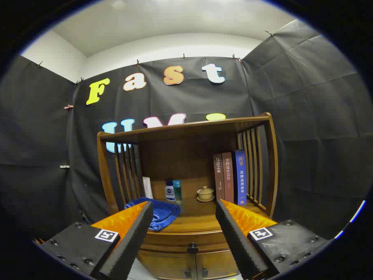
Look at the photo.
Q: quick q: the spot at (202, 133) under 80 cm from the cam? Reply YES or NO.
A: YES
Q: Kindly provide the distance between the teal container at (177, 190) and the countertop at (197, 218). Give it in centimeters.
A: 20.8 cm
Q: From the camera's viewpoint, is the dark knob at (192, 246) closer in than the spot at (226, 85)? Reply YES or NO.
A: YES
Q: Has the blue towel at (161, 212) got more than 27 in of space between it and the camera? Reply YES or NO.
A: NO
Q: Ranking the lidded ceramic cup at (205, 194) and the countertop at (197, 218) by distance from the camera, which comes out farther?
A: The lidded ceramic cup
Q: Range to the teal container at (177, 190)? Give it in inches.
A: 23.8 in
